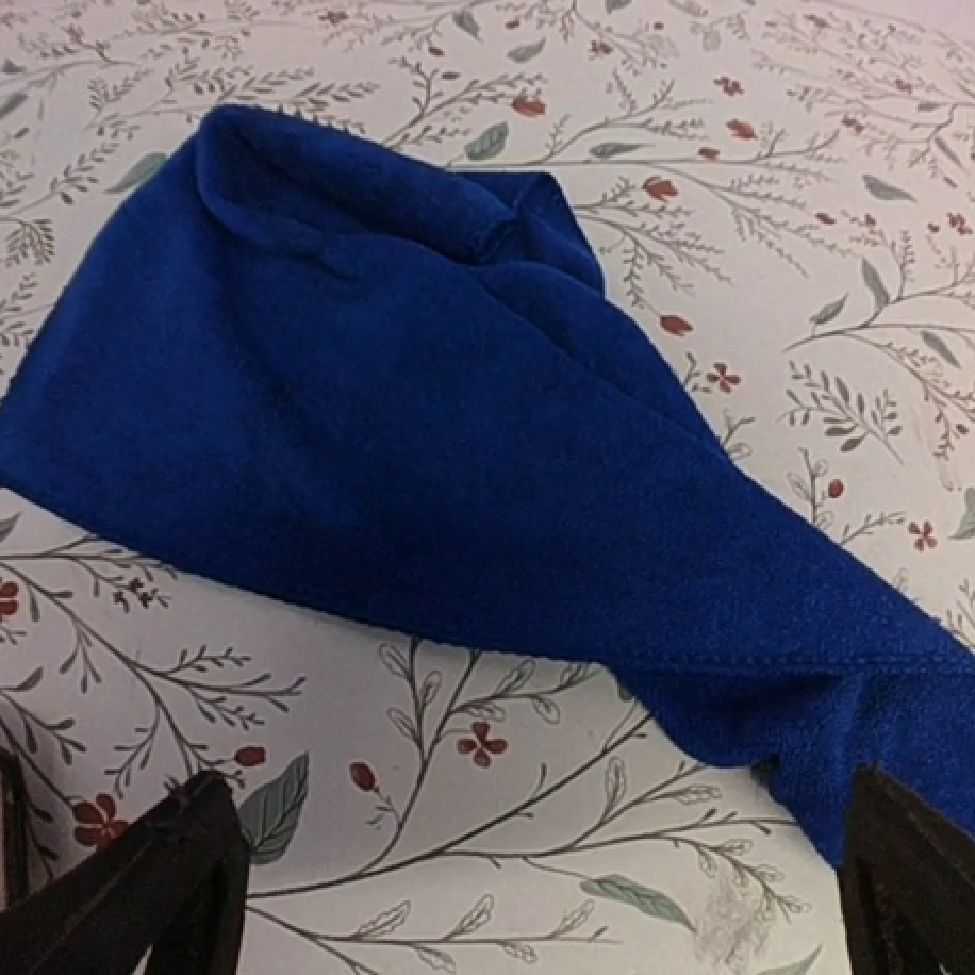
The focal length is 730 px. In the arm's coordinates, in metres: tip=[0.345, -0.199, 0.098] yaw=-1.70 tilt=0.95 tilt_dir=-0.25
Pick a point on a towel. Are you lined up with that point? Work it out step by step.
Towel: pixel (337, 377)
Going straight down, the gripper lands at: (486, 816)
Gap right in the picture: about -0.050 m
Gap up in the picture: about 0.124 m
Picture right, in the arm's axes = (cos(yaw), sin(yaw)) = (cos(-1.70), sin(-1.70)) = (-0.129, -0.992)
Picture up, in the arm's axes = (-sin(yaw), cos(yaw)) = (0.992, -0.129)
Move = gap right * picture right + gap up * picture up = -0.050 * (-0.129, -0.992) + 0.124 * (0.992, -0.129) = (0.129, 0.034) m
Goal = tip + move = (0.345, -0.199) + (0.129, 0.034) = (0.474, -0.165) m
Distance to move = sqrt(0.129^2 + 0.034^2) = 0.133 m
Lined up (within 0.02 m)? 0.133 >= 0.02, so no
